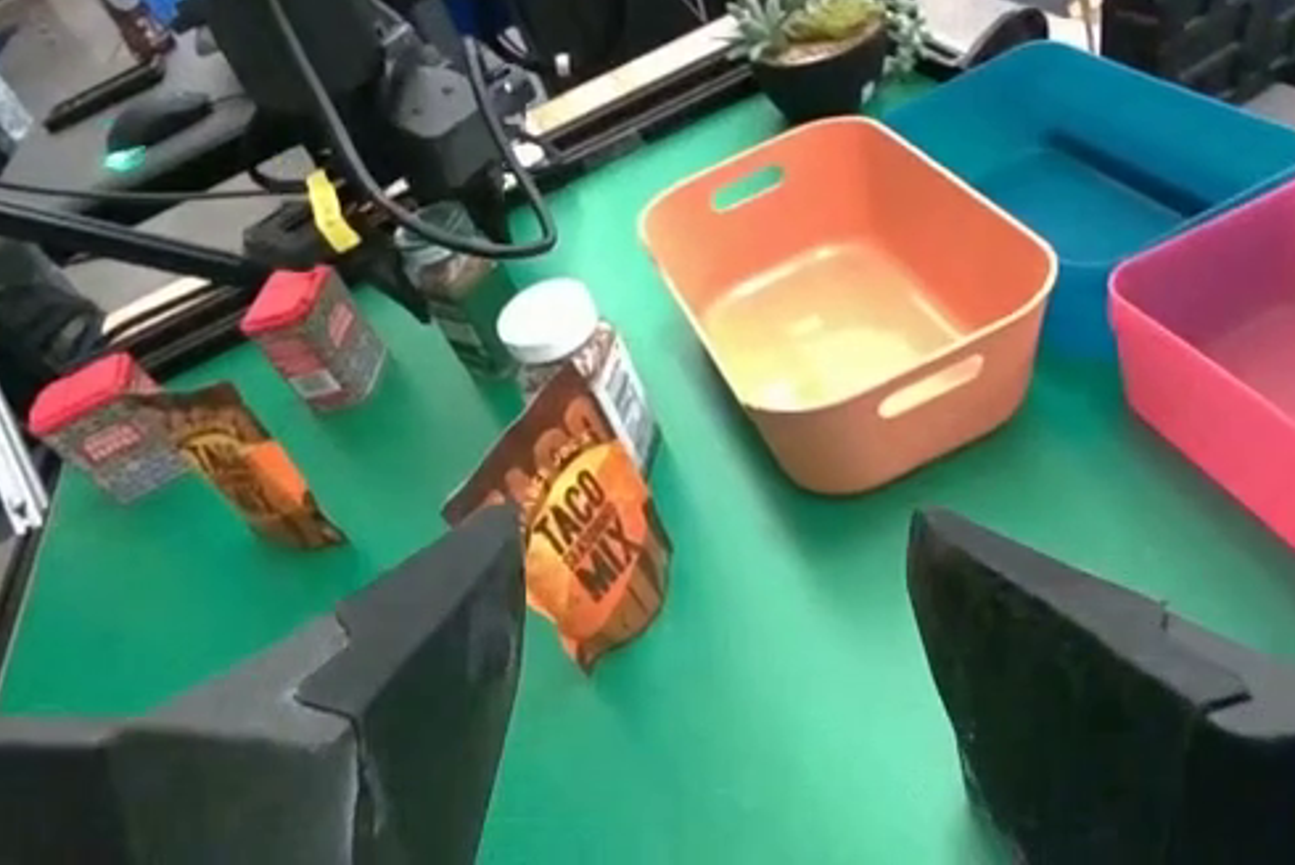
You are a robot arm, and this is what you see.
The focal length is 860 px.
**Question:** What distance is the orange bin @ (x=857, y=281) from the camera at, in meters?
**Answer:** About 0.510 m.

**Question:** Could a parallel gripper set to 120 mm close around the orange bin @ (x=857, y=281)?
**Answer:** No.

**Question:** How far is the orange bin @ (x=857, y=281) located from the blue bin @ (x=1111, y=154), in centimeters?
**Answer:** About 16.3 cm.

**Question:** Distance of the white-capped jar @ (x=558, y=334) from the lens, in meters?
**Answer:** About 0.389 m.

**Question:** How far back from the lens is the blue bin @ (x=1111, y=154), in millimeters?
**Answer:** About 498 mm.

